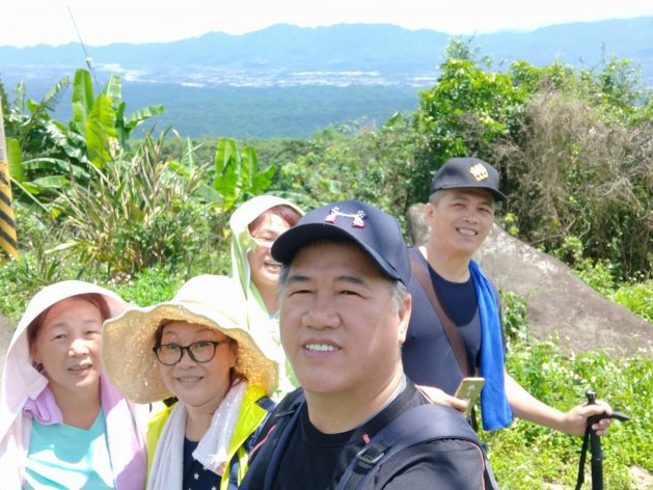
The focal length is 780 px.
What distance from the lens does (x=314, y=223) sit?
1.40 metres

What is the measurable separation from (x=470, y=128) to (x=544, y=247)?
162cm

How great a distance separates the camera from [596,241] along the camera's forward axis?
8.93 metres

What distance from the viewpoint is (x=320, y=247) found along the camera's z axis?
146 centimetres

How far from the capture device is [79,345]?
2476 mm

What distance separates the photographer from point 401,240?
148cm

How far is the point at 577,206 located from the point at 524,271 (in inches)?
87.4

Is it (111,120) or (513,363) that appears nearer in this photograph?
(513,363)

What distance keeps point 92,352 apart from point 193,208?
5.23 metres

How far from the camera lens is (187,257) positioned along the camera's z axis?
7365 mm

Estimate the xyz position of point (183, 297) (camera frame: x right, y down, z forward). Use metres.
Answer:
(-0.41, 0.15, 2.24)

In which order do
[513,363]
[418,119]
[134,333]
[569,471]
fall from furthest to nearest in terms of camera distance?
[418,119] → [513,363] → [569,471] → [134,333]

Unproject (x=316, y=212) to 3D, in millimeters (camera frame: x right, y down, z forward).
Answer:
(-20, -61, 1459)

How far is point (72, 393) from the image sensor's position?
2535mm

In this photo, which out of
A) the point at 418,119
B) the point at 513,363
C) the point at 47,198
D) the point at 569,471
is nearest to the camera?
the point at 569,471

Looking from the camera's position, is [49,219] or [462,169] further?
[49,219]

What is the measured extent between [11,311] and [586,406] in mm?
6025

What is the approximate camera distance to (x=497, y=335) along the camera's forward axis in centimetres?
264

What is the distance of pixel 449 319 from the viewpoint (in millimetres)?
2521

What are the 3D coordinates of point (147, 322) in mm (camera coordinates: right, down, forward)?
(-521, 226, 2276)

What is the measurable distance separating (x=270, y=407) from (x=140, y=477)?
0.56 metres

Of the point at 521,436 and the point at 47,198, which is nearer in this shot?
the point at 521,436

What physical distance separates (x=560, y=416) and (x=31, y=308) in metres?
1.66
